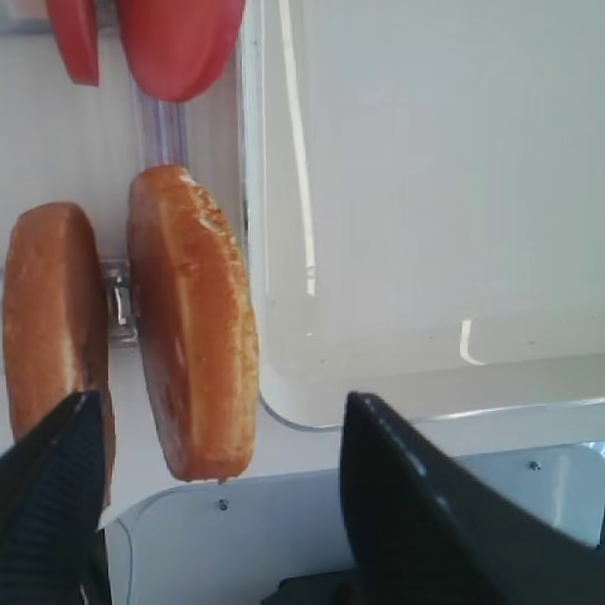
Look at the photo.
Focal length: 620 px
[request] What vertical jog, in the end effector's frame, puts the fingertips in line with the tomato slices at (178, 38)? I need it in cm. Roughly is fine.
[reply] up: 7
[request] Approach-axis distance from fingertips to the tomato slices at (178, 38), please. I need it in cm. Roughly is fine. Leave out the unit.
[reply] 7
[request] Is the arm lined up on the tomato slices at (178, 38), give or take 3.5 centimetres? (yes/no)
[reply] no
